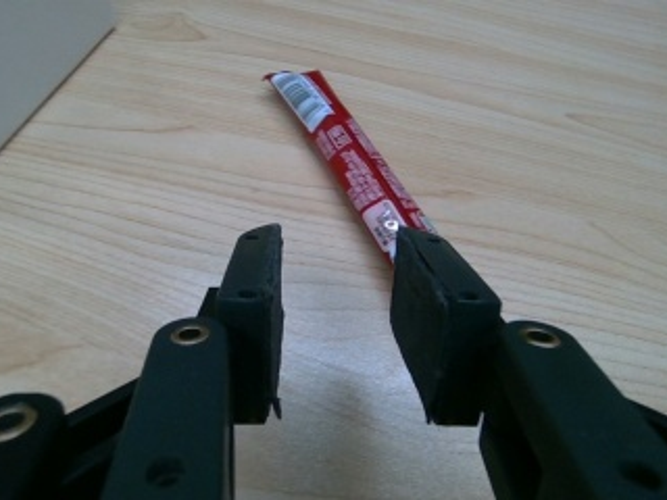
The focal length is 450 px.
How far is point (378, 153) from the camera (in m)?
0.17
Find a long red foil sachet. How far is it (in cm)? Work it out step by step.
Location: (351, 157)
Endpoints: (329, 168), (370, 139)
Size in the image = sqrt((370 - 329)^2 + (168 - 139)^2) = 50 px
True size: about 1.9 cm
Distance = focal length * true size / size in the image = 450 * 1.9 / 50 = 17.1 cm
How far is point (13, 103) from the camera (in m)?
0.17
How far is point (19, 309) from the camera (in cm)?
13.7
